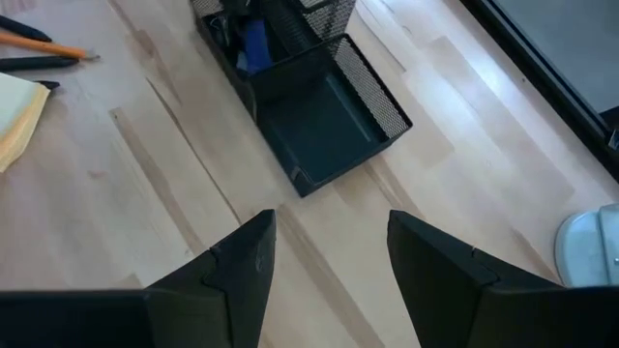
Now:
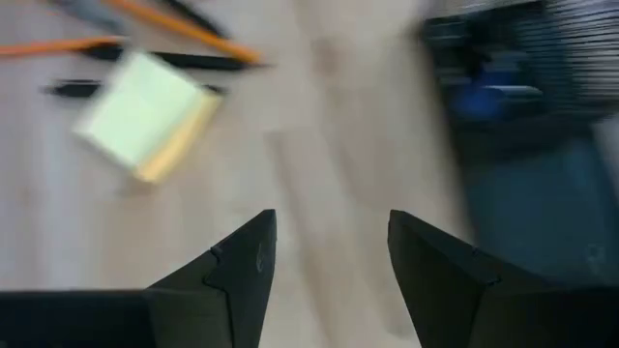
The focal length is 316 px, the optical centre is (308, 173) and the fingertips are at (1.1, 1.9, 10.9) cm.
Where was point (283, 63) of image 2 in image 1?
[103, 54]
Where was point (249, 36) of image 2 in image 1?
[64, 36]
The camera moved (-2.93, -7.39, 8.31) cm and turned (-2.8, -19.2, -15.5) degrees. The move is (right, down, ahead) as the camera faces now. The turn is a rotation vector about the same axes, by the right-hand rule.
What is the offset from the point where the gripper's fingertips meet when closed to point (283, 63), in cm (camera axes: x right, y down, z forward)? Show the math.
Same point in image 1: (103, 54)
Lens distortion: small
Without the rotation = (103, 54) rotated by (2.8, 19.2, 15.5) degrees = (262, 20)
Disparity in y = 20 - 63 = -43 px
Pixels from centre = 20 - 173 = -153 px
Depth = (focal length × move down - pixels from centre × move ahead) / disparity = (316 × (-7.39) - (-153) × 8.31) / (-43) = (-2335.24 - (-1271.43)) / (-43) = -1063.81 / (-43) = 24.7 cm
Right of the camera = (x - centre x) × depth / focal length = (283 - 308) × 24.7 / 316 = -2.0 cm
Down from the camera = (y - centre y) × depth / focal length = (63 - 173) × 24.7 / 316 = -8.6 cm
From the fingertips = (right, down, depth) - fingertips = (-2.0, -8.6, 24.7) - (1.1, 1.9, 10.9) = (-3.1, -10.5, 13.8) cm
Would the fingertips close on that exact spot? no
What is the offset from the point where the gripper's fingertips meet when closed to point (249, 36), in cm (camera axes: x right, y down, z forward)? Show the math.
Same point in image 1: (64, 36)
Lens distortion: small
Without the rotation = (64, 36) rotated by (2.8, 19.2, 15.5) degrees = (236, 0)
Disparity in y = 0 - 36 = -36 px
Pixels from centre = 0 - 173 = -173 px
Depth = (focal length × move down - pixels from centre × move ahead) / disparity = (316 × (-7.39) - (-173) × 8.31) / (-36) = (-2335.24 - (-1437.63)) / (-36) = -897.61 / (-36) = 24.9 cm
Right of the camera = (x - centre x) × depth / focal length = (249 - 308) × 24.9 / 316 = -4.6 cm
Down from the camera = (y - centre y) × depth / focal length = (36 - 173) × 24.9 / 316 = -10.8 cm
From the fingertips = (right, down, depth) - fingertips = (-4.6, -10.8, 24.9) - (1.1, 1.9, 10.9) = (-5.7, -12.7, 14.0) cm
Would the fingertips close on that exact spot? no
